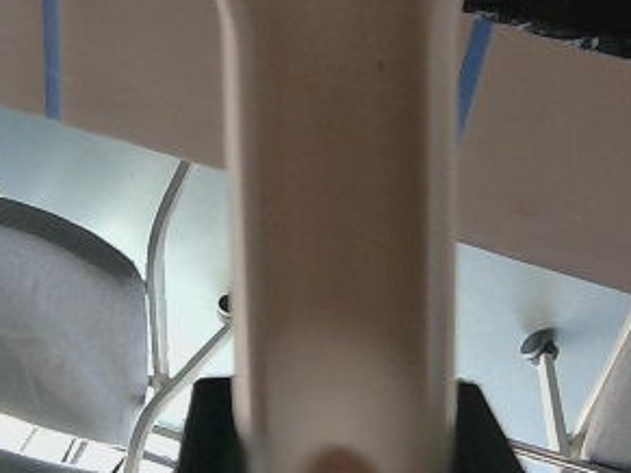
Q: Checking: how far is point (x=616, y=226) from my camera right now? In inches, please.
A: Its depth is about 21 in.
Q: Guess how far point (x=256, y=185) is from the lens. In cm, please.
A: I'd say 13 cm.
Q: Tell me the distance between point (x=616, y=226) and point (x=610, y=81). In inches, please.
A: The distance is about 3 in.
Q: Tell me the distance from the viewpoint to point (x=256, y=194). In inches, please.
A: Its depth is about 5 in.
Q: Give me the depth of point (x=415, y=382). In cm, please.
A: Roughly 13 cm from the viewpoint.
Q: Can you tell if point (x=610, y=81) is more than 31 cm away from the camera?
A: yep
